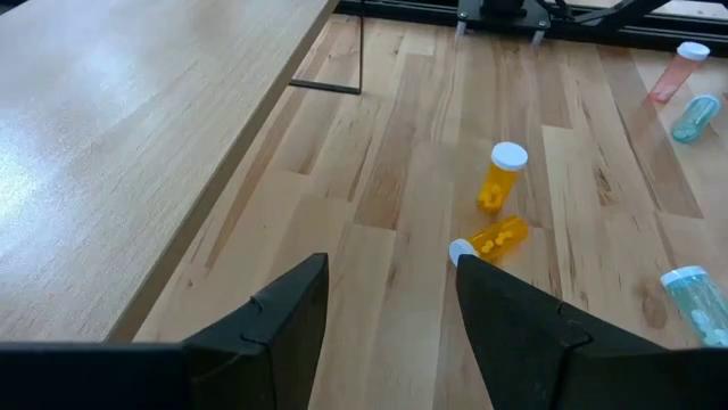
Going 30 cm along the direction the fingers point: short of the orange bottle near column 509, row 155 still? Return a boolean.
false
Measure the sideways offset of the orange bottle near column 509, row 155 from the jaws. I need it in centimetres. Use a full sentence.
Measured left/right from the fingertips, the orange bottle near column 509, row 155 sits 10.0 cm to the right.
